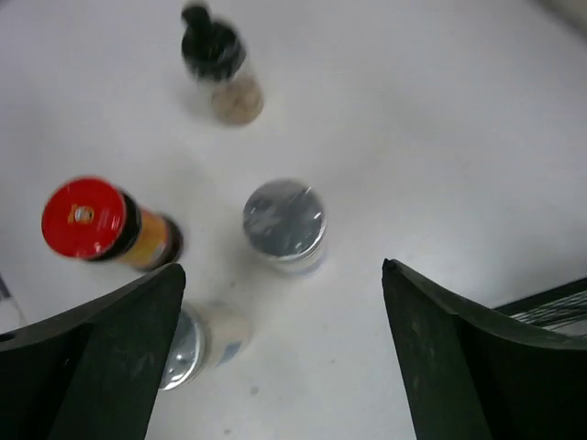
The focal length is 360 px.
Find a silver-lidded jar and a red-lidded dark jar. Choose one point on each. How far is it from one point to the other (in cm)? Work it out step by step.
Silver-lidded jar: pixel (284, 215), depth ≈ 24.2 cm
Red-lidded dark jar: pixel (93, 222), depth ≈ 26.9 cm
Gap across the image ≈ 14.4 cm
Depth gap = 26.9 − 24.2 = 2.7 cm
Straight-line distance = √(gap across the image² + depth gap²) = √(14.4² + 2.7²) = 14.7 cm
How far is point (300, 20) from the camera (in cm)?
45.3
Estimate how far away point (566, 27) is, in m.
0.416
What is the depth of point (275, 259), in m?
0.241
